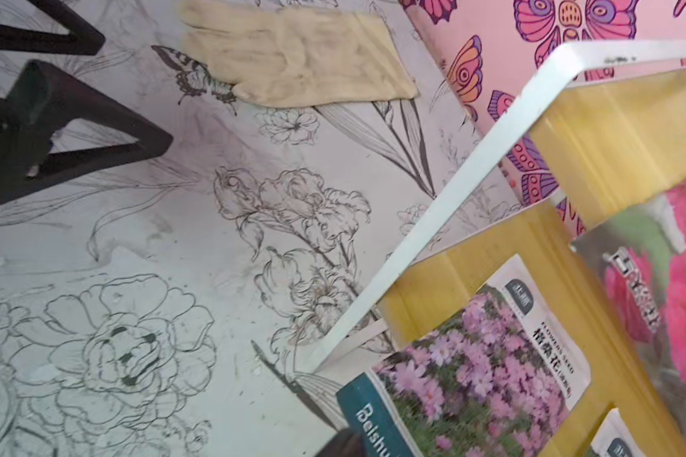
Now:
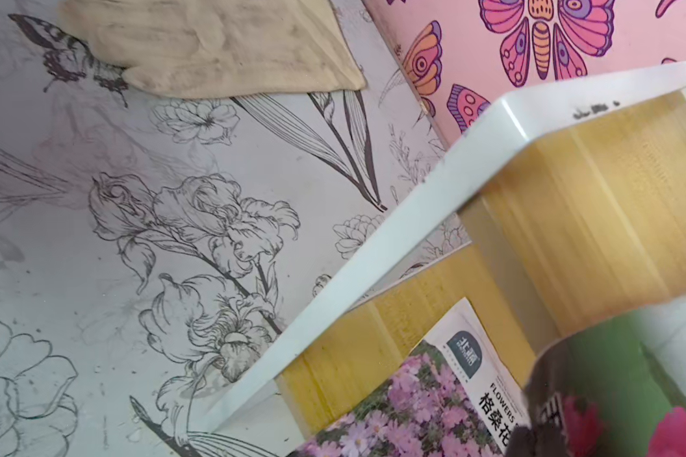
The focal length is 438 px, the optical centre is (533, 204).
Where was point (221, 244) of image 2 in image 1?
[311, 224]
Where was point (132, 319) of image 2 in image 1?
[250, 281]
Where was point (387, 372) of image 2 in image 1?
[460, 305]
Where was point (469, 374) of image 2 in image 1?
[524, 312]
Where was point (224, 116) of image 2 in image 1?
[308, 122]
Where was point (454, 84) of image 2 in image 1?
[494, 91]
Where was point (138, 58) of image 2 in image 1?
[243, 76]
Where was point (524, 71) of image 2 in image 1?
hidden
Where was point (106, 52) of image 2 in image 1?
[220, 72]
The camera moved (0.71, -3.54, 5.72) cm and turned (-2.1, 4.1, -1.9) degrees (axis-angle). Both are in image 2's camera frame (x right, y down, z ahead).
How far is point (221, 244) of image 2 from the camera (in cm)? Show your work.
In image 1: (311, 224)
Lens distortion: small
Without the rotation = (311, 224) rotated by (2.1, -4.1, 1.9) degrees = (270, 200)
Disparity in x = 270 - 221 = 49 px
Pixels from centre = 270 - 533 = -263 px
Depth = (focal length * move right - pixels from centre * move ahead) / disparity = (438 * 0.71 - (-263) * 5.72) / 49 = (310.98 - (-1504.36)) / 49 = 1815.34 / 49 = 37.0 cm
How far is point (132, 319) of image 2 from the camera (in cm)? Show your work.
In image 1: (250, 281)
Lens distortion: small, but non-square pixels can throw off triangulation
Depth: about 30.8 cm
